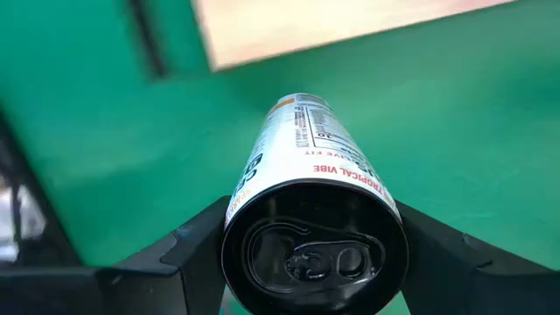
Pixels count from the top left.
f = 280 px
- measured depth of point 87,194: 326 millimeters
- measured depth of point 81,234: 340 millimeters
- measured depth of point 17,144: 303 millimeters
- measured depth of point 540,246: 381 millimeters
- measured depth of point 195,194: 333 millimeters
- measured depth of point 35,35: 273 millimeters
